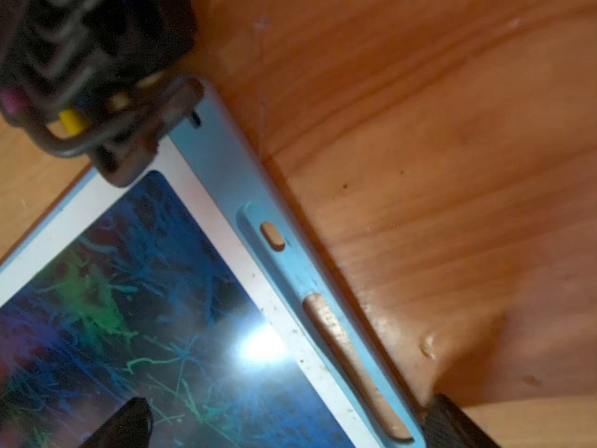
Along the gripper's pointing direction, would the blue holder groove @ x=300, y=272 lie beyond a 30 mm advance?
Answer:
No.
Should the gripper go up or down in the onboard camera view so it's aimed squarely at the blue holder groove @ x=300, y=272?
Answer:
Up.
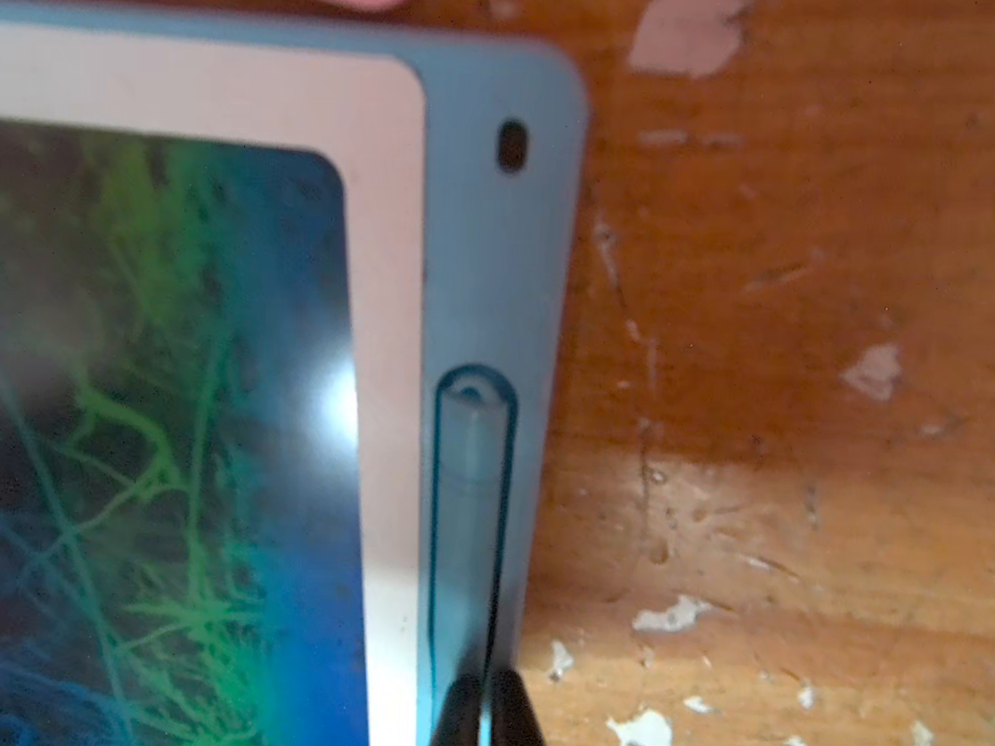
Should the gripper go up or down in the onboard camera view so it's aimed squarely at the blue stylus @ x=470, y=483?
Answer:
Up.
